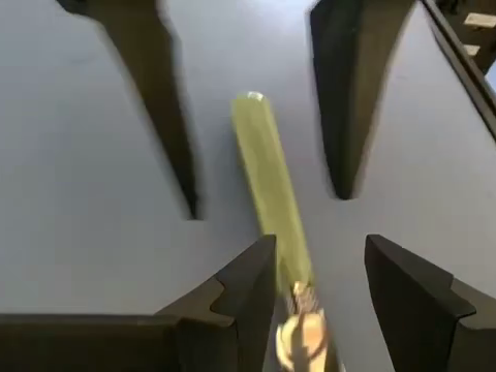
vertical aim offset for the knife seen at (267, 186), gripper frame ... 1.1 centimeters up
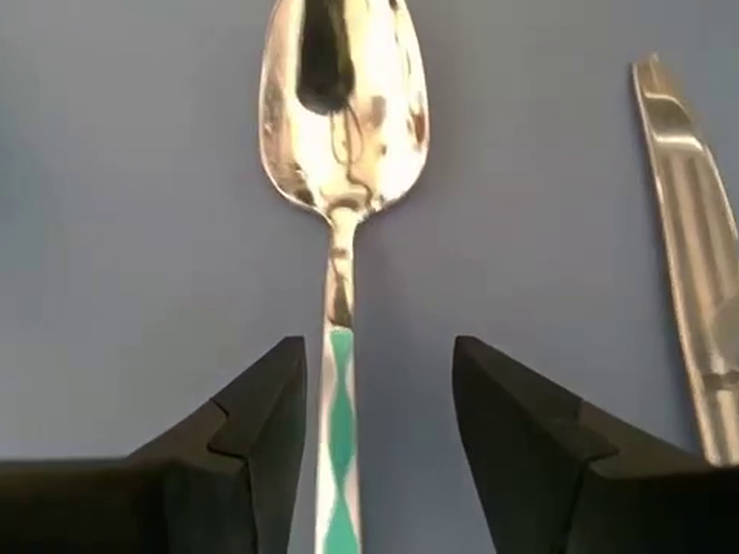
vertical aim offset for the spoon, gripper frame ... 5.5 centimeters up
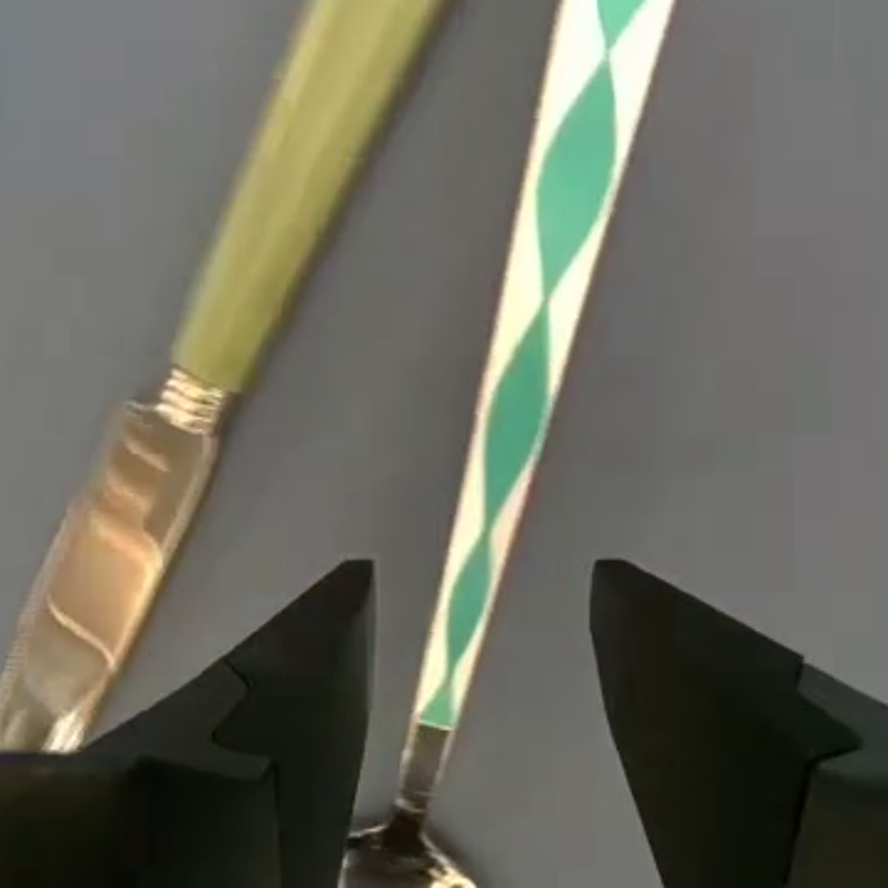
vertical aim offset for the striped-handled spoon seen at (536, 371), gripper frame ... 2.2 centimeters up
